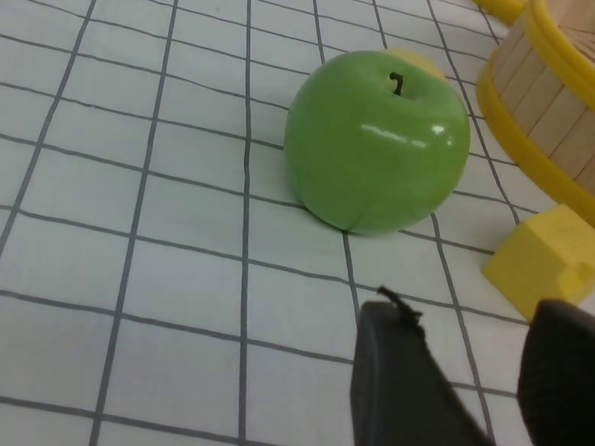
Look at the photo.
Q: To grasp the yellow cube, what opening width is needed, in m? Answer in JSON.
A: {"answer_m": 0.050}
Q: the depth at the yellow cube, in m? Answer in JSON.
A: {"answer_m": 0.304}
